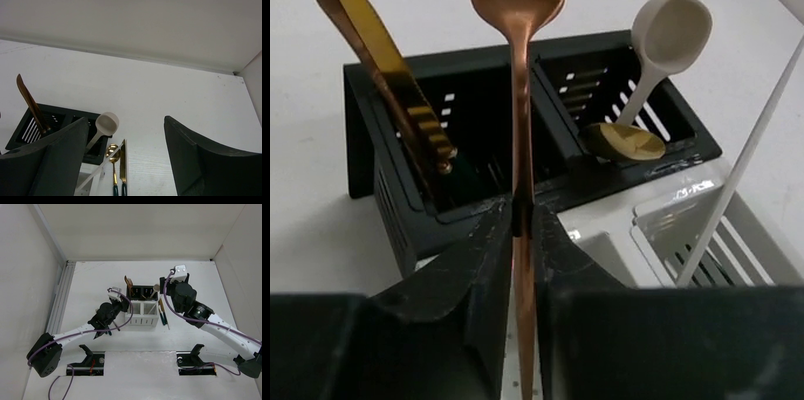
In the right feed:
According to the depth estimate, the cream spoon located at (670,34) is 271 mm from the camera.
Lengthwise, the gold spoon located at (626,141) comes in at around 37 mm.
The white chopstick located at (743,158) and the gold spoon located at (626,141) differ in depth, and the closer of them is the gold spoon.
